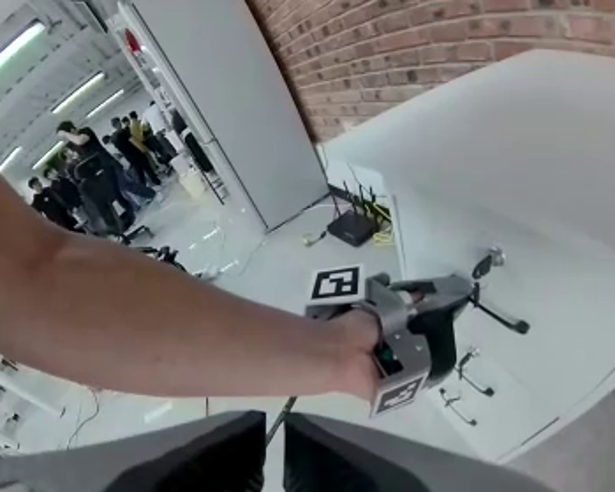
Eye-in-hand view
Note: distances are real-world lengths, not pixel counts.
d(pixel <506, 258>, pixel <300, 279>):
1127 mm.
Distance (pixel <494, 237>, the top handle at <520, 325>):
112 mm.
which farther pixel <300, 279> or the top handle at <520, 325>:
Pixel <300, 279>.
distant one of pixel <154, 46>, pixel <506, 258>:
Pixel <154, 46>.
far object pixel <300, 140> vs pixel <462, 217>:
Pixel <300, 140>.
